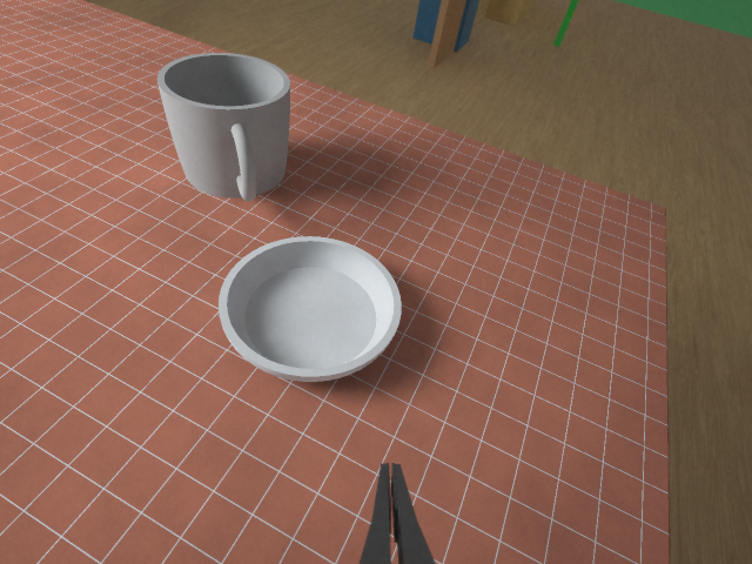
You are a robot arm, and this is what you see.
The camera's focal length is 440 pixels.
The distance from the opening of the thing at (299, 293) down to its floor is 0.017 meters.
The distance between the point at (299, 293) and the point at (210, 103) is 0.195 meters.
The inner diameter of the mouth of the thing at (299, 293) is 0.100 meters.
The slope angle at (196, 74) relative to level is 89°.
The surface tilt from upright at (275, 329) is 90°.
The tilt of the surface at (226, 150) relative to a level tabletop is 87°.
